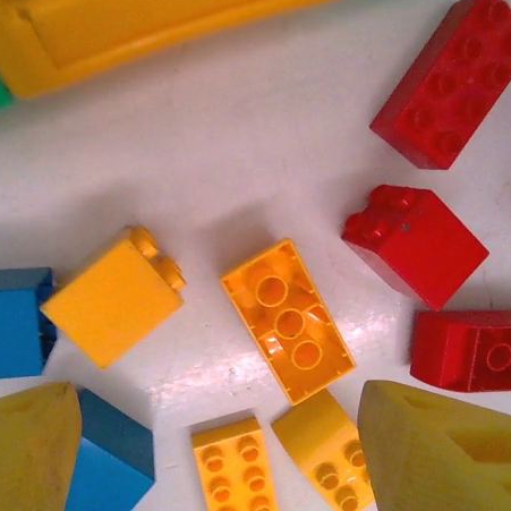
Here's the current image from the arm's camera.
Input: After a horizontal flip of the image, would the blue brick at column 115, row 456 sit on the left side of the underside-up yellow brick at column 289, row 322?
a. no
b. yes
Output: a. no
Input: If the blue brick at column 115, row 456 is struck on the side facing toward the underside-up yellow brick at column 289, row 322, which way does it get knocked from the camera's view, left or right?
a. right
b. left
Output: b. left
